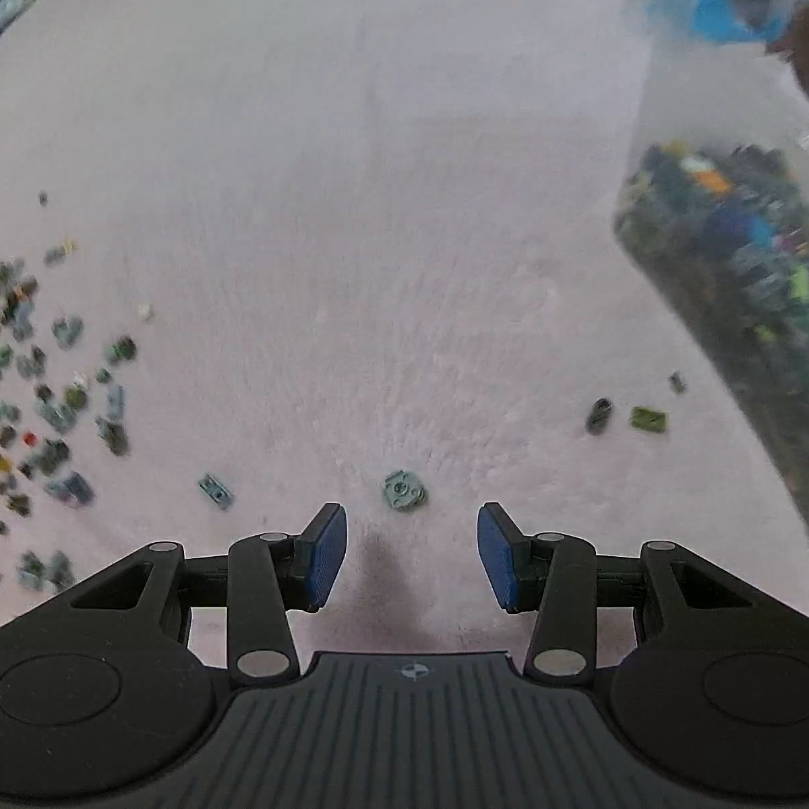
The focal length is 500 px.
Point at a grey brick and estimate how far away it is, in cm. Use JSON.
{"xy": [404, 490], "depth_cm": 21.9}
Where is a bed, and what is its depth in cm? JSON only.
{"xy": [335, 201], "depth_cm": 28.3}
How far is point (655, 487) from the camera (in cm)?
21.6
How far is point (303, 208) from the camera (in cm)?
28.3
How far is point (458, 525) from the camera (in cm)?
21.4
